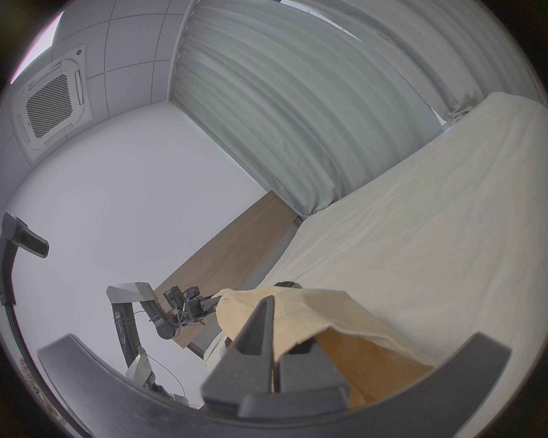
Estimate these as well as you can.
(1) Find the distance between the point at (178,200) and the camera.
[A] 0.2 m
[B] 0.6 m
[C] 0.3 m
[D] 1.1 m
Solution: D
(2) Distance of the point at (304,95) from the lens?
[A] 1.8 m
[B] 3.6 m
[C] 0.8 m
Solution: C
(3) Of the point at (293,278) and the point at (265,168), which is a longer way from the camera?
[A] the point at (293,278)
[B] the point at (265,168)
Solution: B
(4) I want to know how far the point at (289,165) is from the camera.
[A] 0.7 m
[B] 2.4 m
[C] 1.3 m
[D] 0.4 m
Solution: C
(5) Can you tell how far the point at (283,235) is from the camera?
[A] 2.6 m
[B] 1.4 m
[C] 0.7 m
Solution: B
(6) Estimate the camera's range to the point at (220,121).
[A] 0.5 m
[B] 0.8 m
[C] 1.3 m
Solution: C
